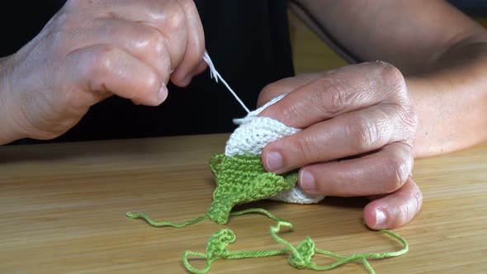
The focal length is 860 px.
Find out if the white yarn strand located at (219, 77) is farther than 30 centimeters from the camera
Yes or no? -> Yes
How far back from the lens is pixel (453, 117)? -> Approximately 63.1 centimeters
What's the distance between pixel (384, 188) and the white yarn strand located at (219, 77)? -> Approximately 12.2 centimeters
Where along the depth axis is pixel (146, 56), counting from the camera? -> Approximately 48.6 centimeters
